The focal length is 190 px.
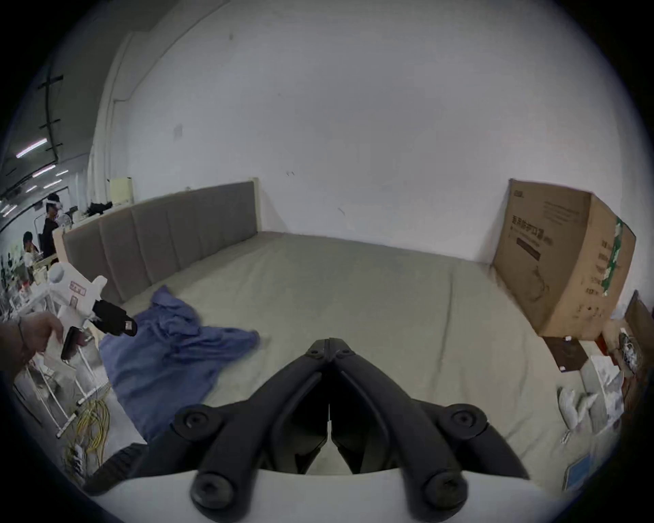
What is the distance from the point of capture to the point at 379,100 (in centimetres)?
75.3

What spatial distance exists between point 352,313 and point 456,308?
35.3cm

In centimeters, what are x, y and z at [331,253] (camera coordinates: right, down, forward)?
(2.1, -4.0, 93.2)

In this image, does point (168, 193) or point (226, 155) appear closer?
point (226, 155)

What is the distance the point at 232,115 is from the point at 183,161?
0.764 metres

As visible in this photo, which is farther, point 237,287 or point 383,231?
point 383,231

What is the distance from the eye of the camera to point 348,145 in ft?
2.997

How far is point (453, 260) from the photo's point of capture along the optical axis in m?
0.876

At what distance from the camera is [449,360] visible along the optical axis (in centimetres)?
35.6

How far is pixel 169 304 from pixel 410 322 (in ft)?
2.401

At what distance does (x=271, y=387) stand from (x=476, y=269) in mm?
1054

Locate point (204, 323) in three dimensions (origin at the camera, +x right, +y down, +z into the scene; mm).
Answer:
(-348, 174, 460)

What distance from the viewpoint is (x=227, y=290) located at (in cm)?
61.4

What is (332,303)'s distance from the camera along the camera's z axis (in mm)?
568

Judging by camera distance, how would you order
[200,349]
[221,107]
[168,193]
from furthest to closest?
[168,193], [221,107], [200,349]

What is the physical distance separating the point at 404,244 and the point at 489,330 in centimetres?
67.4

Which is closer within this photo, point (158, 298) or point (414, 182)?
point (158, 298)

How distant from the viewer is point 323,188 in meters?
1.062

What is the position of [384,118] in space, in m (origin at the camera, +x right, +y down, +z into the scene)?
(0.295, -0.736, 0.790)

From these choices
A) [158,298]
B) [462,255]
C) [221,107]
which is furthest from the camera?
[221,107]

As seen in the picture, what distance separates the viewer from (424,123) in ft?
2.388

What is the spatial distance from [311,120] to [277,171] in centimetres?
38.6

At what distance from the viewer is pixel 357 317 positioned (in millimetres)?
515
